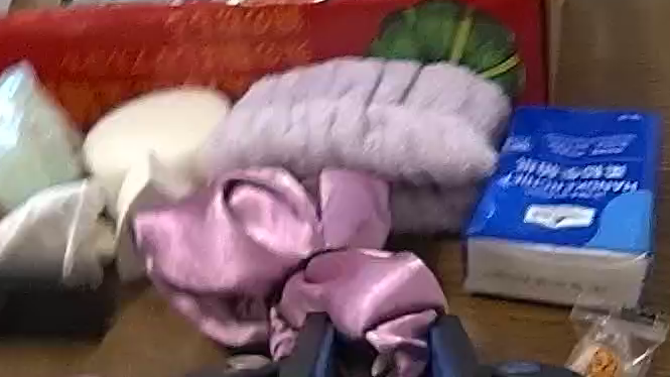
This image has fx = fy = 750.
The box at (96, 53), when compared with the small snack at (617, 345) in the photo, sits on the left.
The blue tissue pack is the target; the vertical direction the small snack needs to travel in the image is up.
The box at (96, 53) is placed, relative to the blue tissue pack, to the left in this shot.
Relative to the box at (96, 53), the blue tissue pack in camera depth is closer.
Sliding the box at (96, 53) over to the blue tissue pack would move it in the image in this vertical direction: down.
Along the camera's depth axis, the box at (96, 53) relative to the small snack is farther.
